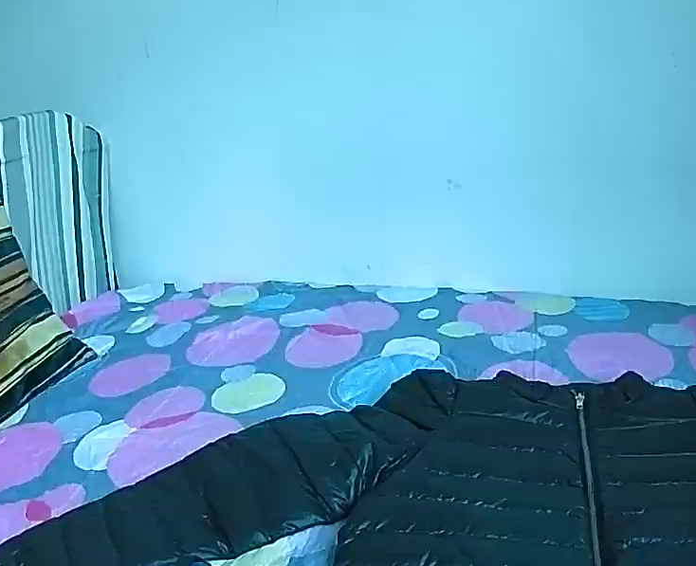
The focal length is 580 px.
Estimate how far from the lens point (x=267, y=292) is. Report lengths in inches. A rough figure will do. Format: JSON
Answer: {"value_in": 44}
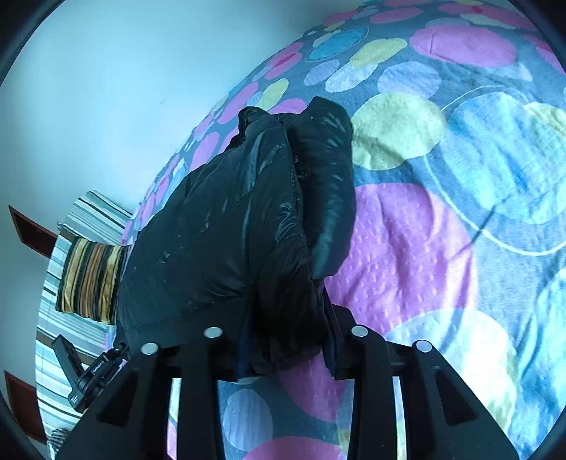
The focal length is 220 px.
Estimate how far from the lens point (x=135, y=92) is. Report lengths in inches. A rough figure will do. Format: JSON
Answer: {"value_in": 22}
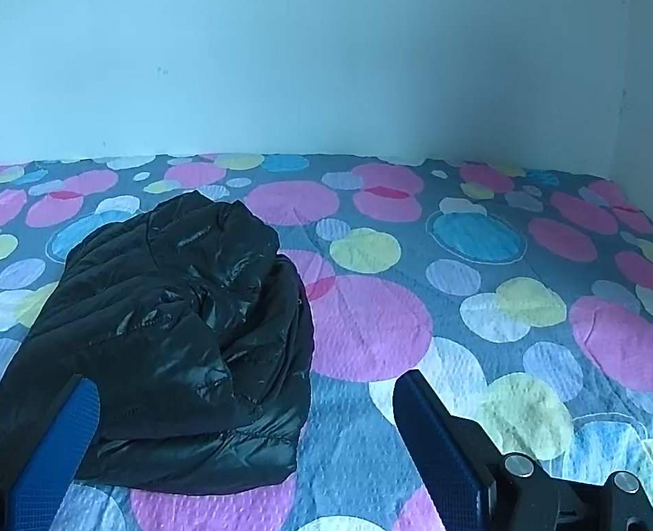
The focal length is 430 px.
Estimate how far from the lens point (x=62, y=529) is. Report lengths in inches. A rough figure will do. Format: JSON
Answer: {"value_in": 8}
